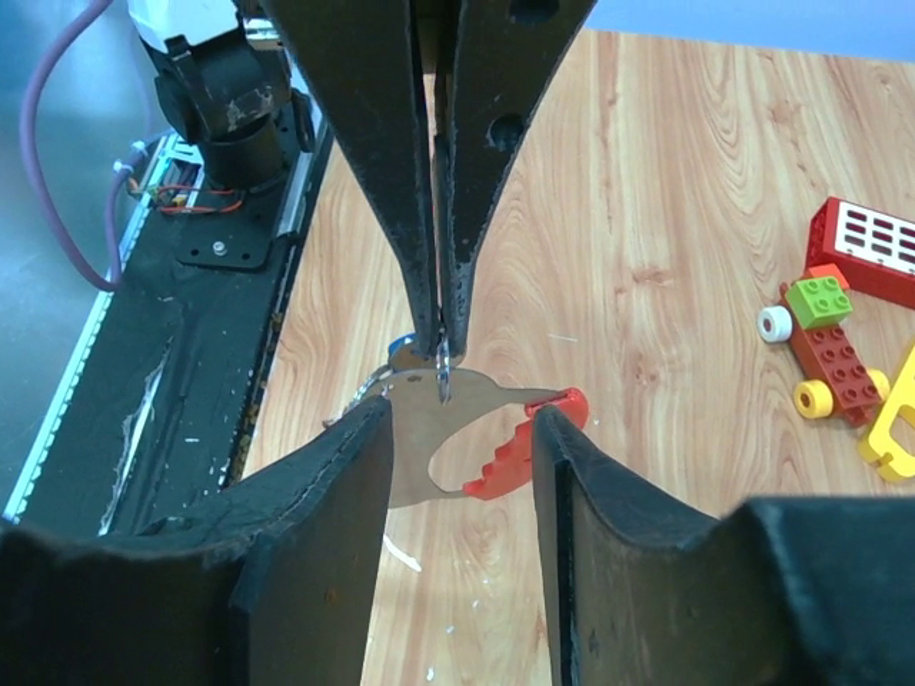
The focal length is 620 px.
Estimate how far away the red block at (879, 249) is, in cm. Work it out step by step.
True size ≈ 6.8 cm
Opposite edges: (866, 292), (890, 216)
Apparent size = sqrt((890 - 866)^2 + (292 - 216)^2) = 80 px
Depth = focal length * true size / apparent size = 620 * 6.8 / 80 = 52.7 cm
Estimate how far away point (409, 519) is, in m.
0.40
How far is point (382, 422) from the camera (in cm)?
13.6
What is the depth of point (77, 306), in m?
0.46
